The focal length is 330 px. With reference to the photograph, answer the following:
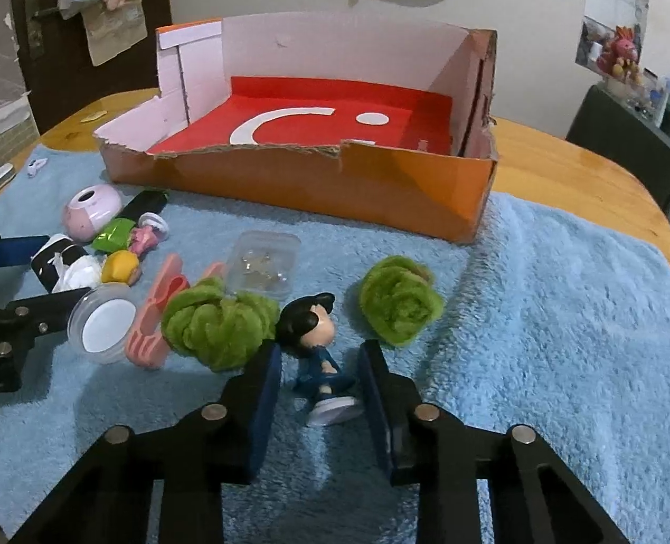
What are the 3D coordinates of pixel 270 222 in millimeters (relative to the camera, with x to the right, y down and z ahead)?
(-37, -29, 184)

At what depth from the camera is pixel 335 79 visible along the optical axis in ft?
1.01

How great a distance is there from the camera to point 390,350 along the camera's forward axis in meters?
0.13

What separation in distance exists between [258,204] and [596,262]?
23.1 cm

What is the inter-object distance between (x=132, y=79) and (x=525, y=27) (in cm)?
159.4

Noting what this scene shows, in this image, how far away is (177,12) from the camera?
1034 millimetres

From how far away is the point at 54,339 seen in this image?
120 millimetres

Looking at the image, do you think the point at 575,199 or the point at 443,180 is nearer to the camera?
the point at 443,180

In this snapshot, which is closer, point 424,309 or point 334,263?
point 424,309

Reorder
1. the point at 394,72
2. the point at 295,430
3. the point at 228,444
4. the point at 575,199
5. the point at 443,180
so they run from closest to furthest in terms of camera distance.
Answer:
1. the point at 228,444
2. the point at 295,430
3. the point at 443,180
4. the point at 575,199
5. the point at 394,72

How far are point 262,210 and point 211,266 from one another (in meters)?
0.06

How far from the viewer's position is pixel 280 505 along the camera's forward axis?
8.6 cm

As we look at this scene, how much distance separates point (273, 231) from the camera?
17.7 cm

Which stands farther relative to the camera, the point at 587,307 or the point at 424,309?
the point at 587,307

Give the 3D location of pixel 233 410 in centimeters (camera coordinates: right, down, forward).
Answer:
(-2.5, 3.4, 7.3)

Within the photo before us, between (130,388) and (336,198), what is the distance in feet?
0.45

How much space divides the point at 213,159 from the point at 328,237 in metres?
0.07

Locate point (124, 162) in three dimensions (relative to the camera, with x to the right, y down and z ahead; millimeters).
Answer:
(-146, -77, 184)

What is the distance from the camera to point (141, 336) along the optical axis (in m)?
0.12

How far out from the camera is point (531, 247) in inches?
6.87

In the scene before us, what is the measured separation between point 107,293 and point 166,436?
0.11 metres

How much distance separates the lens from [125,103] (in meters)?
0.41

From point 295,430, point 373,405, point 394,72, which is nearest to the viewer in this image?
point 373,405
